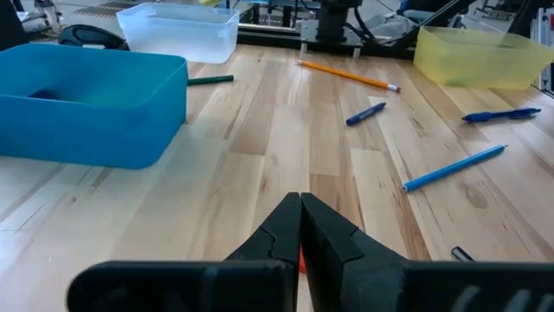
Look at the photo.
> How much farther from the camera is the point at x=387, y=19 than the point at x=408, y=139?
A. 244 millimeters B. 550 millimeters C. 366 millimeters D. 162 millimeters
A
> Quick one: the point at x=230, y=88 or the point at x=112, y=81, which is farther out from the camera?
A. the point at x=230, y=88 B. the point at x=112, y=81
A
> Give me the depth of the point at x=187, y=282.
A. 34 millimeters B. 17 millimeters C. 9 millimeters D. 4 millimeters
A
> Is the point at x=72, y=106 nearer than 100 millimeters to the camera or not?
A. No B. Yes
A
> Guess how far the point at x=452, y=67 is from the lens.
A. 461 millimeters B. 310 millimeters C. 140 millimeters D. 208 millimeters
A
> Determine the distance from the point at x=72, y=106 to the point at x=230, y=88.
A. 102 millimeters B. 47 millimeters C. 221 millimeters
C
